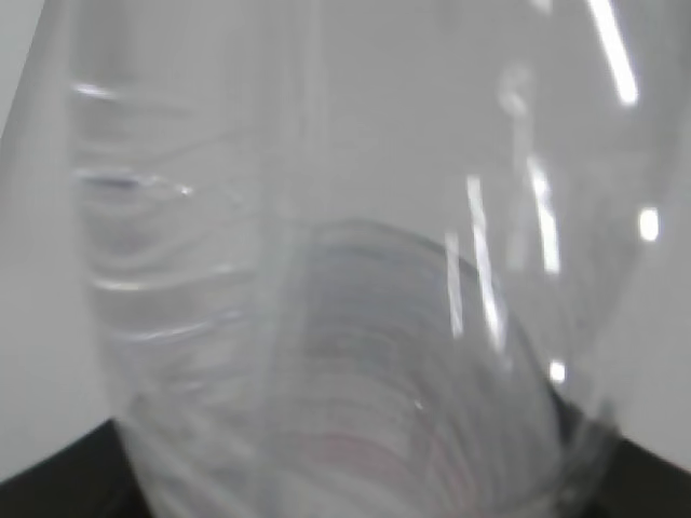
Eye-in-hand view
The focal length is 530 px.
Next, the distance between the point at (104,248) and the point at (583,29). Answer in inches. No need to be exact. Spell it out.
=> sixteen inches
The point at (583,29): how much farther than the point at (663,384)? Answer in inches. No need to be exact. Spell it out.
=> three inches
I'd like the distance from the camera to the point at (16,455). Answer in inches. No need to be exact. Spell it out.
=> fourteen inches
Between the point at (49,335) and the point at (663,384), how far is it? Answer in inches. No need to be exact. Spell it out.
=> seventeen inches
is the point at (654,363) nearer to camera compared to the point at (104,248)
=> yep
